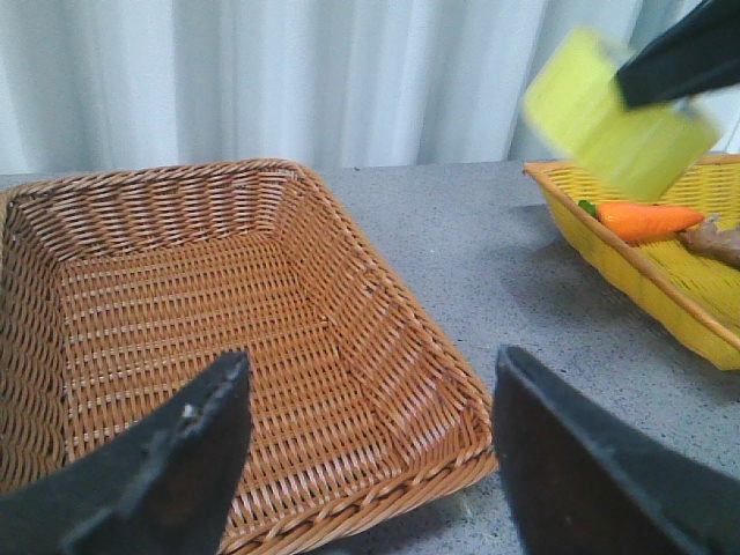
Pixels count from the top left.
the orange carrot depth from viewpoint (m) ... 0.530
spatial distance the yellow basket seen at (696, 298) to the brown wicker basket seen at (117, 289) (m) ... 0.472
